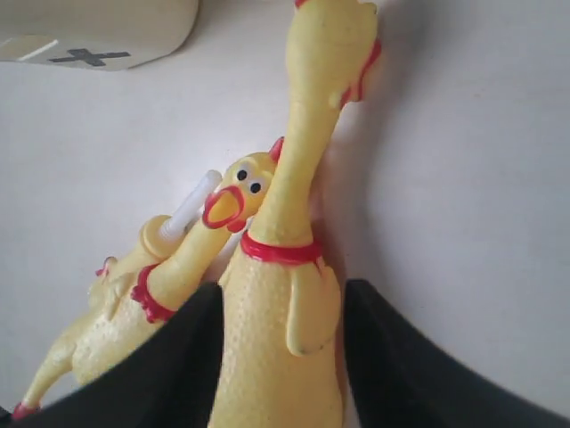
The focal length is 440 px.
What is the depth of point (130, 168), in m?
0.416
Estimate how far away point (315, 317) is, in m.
0.230
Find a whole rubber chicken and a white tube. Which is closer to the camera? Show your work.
Whole rubber chicken: at (281, 292), depth ≈ 23.0 cm
White tube: at (173, 227), depth ≈ 35.0 cm
Comparison: 23.0 < 35.0
Closer: whole rubber chicken
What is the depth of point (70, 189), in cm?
49.5
